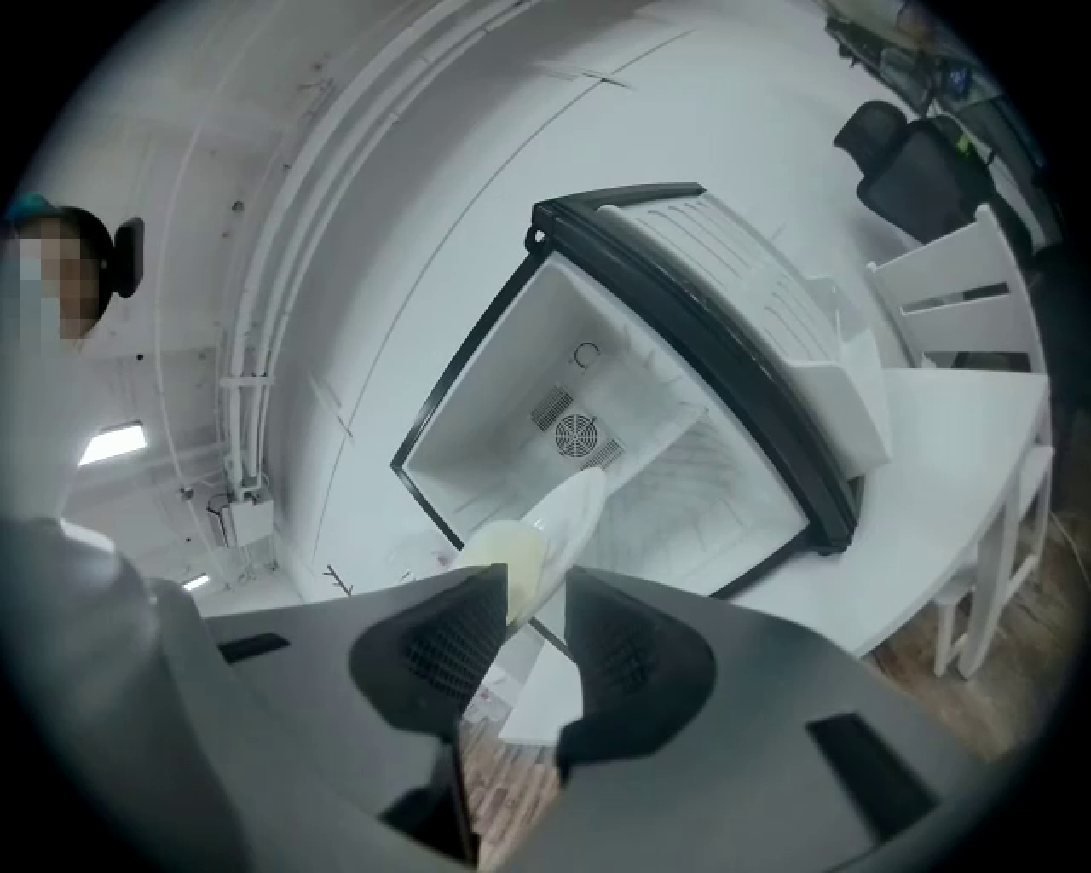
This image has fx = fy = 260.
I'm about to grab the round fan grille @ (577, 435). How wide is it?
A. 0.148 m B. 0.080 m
B
